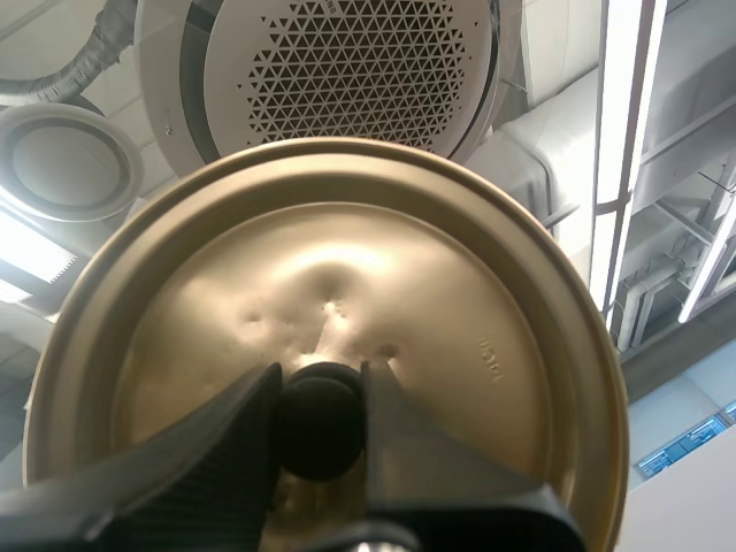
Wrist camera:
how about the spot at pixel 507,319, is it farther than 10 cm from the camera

yes

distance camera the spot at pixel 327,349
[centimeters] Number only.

14.8

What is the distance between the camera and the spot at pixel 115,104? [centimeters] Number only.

121.2

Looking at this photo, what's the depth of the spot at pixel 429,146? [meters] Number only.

1.284

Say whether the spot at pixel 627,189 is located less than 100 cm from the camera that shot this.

no

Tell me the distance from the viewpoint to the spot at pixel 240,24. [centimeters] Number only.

86.8

